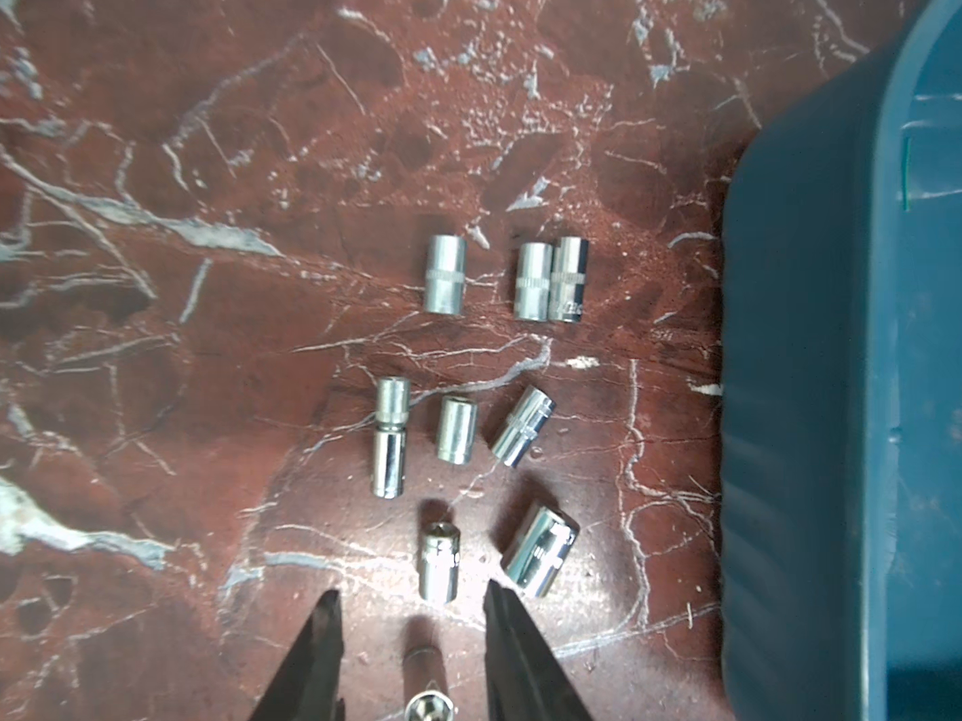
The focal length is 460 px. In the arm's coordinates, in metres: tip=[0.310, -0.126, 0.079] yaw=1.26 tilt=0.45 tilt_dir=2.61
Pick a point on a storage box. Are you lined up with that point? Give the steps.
Storage box: pixel (809, 438)
Where the gripper would land: (398, 496)
Error right in the picture ~ 0.101 m
Error up in the picture ~ 0.028 m
Picture right, in the arm's axes = (cos(yaw), sin(yaw)) = (cos(1.26), sin(1.26)) = (0.306, 0.952)
Picture up, in the arm's axes = (-sin(yaw), cos(yaw)) = (-0.952, 0.306)
Move = error right * picture right + error up * picture up = 0.101 * (0.306, 0.952) + 0.028 * (-0.952, 0.306) = (0.004, 0.105) m
Target = tip + move = (0.310, -0.126) + (0.004, 0.105) = (0.314, -0.021) m
Length of the move = sqrt(0.004**2 + 0.105**2) = 0.105 m
Lined up (within 0.02 m)? 0.105 >= 0.02, so no
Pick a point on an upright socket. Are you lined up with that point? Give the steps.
Upright socket: pixel (428, 713)
Where the gripper would land: (398, 496)
Error right in the picture ~ 0.008 m
Error up in the picture ~ -0.060 m
Picture right, in the arm's axes = (cos(yaw), sin(yaw)) = (cos(1.26), sin(1.26)) = (0.306, 0.952)
Picture up, in the arm's axes = (-sin(yaw), cos(yaw)) = (-0.952, 0.306)
Move = error right * picture right + error up * picture up = 0.008 * (0.306, 0.952) + (-0.060) * (-0.952, 0.306) = (0.060, -0.011) m
Target = tip + move = (0.310, -0.126) + (0.060, -0.011) = (0.370, -0.137) m
Length of the move = sqrt(0.060**2 + (-0.011)**2) = 0.061 m
Lined up (within 0.02 m)? 0.061 >= 0.02, so no
